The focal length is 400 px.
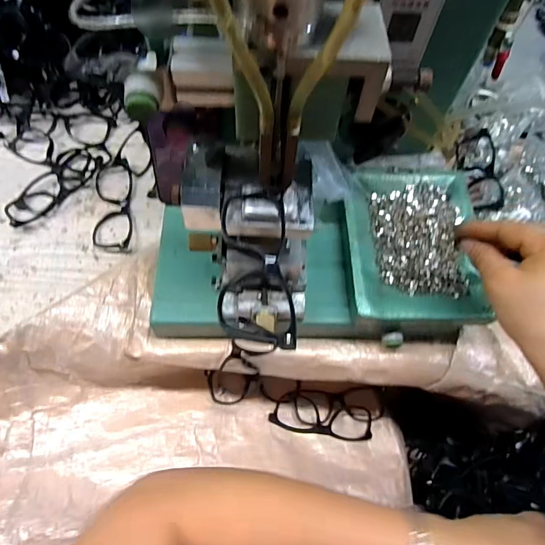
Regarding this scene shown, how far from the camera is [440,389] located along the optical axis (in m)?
0.49

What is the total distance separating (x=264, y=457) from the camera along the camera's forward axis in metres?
0.52

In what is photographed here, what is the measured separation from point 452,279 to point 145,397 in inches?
16.72

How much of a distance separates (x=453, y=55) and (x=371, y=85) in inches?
7.86

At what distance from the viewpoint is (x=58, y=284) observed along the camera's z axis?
51.6 centimetres

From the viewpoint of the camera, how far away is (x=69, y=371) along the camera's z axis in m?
0.50

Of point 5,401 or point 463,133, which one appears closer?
point 5,401

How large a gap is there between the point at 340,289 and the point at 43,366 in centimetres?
37.7

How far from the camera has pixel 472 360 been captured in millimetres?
483

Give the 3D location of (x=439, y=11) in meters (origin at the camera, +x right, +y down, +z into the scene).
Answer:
(0.142, -0.222, 0.341)

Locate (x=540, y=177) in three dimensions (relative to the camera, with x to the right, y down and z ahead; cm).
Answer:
(38.3, -13.6, 57.1)

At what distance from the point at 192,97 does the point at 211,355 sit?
294 mm

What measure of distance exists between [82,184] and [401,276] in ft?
1.52

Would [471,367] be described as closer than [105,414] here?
Yes

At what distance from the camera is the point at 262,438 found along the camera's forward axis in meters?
0.55

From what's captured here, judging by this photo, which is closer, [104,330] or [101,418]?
[104,330]

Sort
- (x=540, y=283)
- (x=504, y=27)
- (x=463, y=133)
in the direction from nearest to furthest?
(x=540, y=283), (x=504, y=27), (x=463, y=133)

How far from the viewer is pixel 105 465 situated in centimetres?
49.2

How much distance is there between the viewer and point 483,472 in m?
0.60

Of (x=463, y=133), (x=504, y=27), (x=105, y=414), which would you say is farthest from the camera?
(x=463, y=133)

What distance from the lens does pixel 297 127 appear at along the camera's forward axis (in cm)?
26.3

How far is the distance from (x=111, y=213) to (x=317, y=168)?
306 millimetres

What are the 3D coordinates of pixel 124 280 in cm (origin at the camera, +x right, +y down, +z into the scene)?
(-18.2, 1.0, 49.2)
